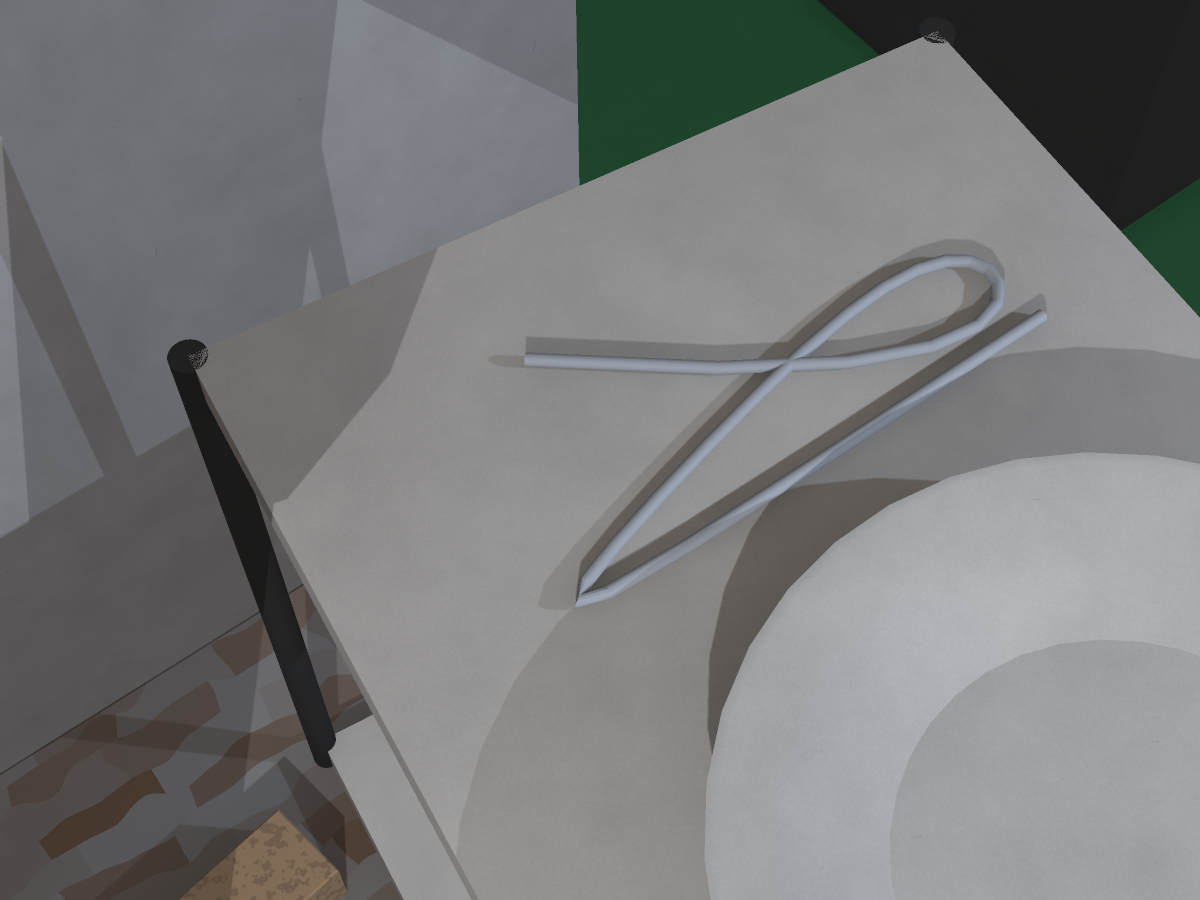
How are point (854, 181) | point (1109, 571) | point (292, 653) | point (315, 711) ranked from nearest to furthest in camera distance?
1. point (1109, 571)
2. point (854, 181)
3. point (292, 653)
4. point (315, 711)

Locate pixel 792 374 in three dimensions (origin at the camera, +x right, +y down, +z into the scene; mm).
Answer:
(57, -22, 522)

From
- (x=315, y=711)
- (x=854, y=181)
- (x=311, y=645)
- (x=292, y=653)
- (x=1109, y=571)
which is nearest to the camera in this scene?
(x=1109, y=571)

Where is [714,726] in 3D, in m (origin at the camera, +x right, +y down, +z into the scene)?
(0.030, 0.072, 0.463)

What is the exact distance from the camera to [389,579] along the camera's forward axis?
19.15 inches

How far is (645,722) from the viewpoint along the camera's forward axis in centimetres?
46.4

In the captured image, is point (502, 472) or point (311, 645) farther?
point (311, 645)

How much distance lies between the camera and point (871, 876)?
0.436 metres

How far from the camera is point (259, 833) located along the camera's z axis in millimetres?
739

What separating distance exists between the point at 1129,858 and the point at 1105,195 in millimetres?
1695

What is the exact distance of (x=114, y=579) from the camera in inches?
47.90

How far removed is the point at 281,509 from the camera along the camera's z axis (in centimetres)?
49.8

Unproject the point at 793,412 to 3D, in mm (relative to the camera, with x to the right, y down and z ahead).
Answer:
(56, -11, 515)

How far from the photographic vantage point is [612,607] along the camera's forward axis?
18.97 inches

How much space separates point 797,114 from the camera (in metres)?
0.576

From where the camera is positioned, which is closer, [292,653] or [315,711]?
[292,653]

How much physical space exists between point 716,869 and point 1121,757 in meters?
0.113

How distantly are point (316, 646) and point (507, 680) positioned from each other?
1.198ft

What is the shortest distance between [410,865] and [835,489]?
0.329 meters

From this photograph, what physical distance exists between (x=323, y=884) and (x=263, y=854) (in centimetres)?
2.9

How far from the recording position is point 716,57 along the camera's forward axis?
225.7 centimetres

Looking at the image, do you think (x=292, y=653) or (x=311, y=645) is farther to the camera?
(x=311, y=645)

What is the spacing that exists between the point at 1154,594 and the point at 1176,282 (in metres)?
1.693
